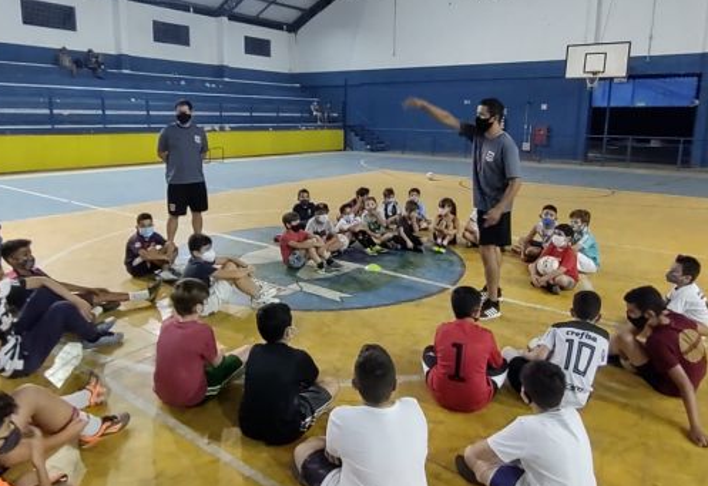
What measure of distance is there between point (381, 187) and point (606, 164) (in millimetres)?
12313

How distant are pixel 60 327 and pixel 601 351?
4028mm

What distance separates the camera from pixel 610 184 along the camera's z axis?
55.1 feet

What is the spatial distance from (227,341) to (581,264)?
469 centimetres

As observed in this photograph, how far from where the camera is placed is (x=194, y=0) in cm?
2787

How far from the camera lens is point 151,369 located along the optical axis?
4.53 meters

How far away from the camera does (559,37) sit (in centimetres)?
2353

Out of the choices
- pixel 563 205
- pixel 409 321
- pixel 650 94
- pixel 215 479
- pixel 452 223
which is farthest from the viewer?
pixel 650 94

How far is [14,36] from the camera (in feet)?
72.3

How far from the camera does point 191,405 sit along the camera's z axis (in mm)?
3931

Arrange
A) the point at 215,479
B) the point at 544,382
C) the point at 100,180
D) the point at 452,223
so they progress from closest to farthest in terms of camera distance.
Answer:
the point at 544,382 → the point at 215,479 → the point at 452,223 → the point at 100,180

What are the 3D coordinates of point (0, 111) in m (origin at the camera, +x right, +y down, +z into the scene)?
(-11.90, -4.41, 18.58)

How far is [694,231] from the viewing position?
33.0 ft

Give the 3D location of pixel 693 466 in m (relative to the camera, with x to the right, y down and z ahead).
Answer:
(2.05, 1.35, 3.35)

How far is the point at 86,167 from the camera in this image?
18718mm

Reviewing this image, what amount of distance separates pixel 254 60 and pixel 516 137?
51.1ft

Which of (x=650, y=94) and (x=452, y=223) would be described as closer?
(x=452, y=223)

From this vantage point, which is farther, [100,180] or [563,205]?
[100,180]

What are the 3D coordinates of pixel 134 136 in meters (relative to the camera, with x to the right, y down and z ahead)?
(-8.00, -3.89, 20.14)

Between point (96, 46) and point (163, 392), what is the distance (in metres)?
25.2

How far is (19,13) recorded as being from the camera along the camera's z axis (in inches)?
868

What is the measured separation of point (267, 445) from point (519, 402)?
186 centimetres

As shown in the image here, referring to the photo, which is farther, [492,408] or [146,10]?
[146,10]
